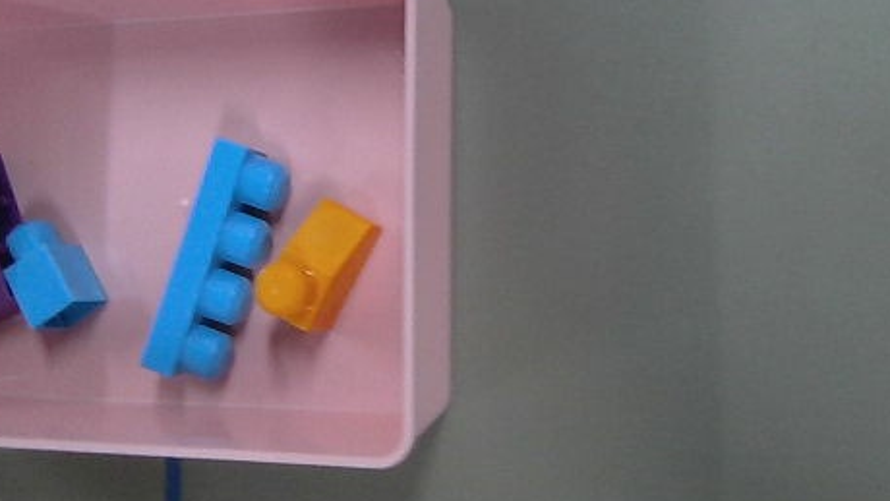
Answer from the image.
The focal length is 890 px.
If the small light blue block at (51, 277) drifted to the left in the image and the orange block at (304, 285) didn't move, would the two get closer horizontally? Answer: No.
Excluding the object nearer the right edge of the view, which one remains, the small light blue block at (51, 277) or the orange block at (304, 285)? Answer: The small light blue block.
